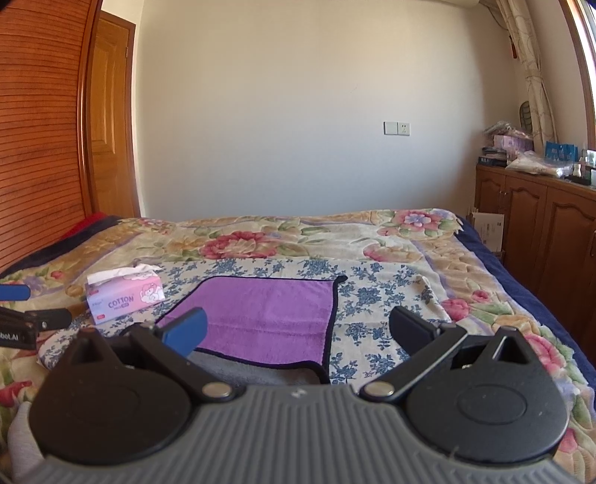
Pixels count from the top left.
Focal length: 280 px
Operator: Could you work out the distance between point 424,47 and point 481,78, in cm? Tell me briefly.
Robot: Around 45 centimetres.
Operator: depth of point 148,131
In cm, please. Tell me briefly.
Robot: I'd say 175 centimetres.
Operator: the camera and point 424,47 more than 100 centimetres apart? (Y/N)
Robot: Y
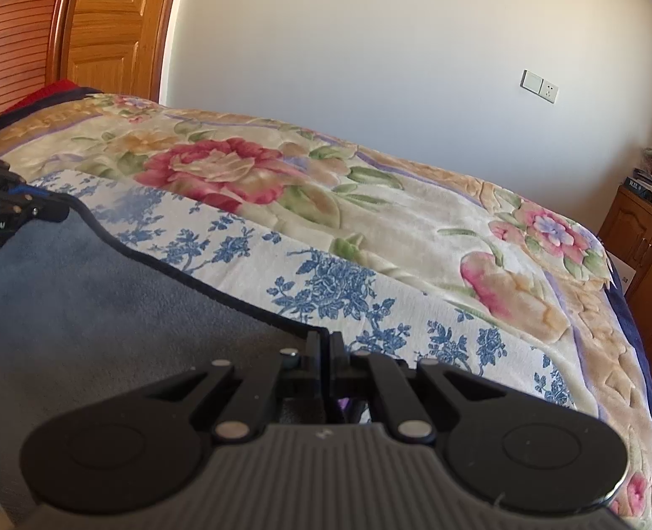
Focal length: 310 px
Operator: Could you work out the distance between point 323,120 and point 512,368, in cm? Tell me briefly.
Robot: Around 136 centimetres.
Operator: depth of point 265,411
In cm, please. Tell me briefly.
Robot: I'd say 6 centimetres.
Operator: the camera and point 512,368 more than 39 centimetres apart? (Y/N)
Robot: N
